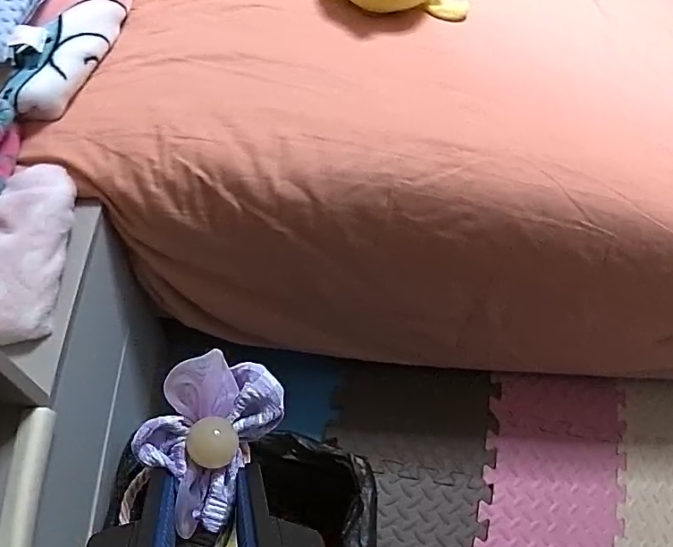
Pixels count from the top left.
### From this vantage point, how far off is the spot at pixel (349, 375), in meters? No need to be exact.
0.99 m

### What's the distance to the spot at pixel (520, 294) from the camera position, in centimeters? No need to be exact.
77 cm

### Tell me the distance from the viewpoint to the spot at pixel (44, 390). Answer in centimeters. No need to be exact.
49 cm

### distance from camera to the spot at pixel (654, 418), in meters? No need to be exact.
0.98 m

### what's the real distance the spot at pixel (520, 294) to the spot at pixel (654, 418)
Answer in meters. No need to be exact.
0.52 m

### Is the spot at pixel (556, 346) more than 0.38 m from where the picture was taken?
Yep

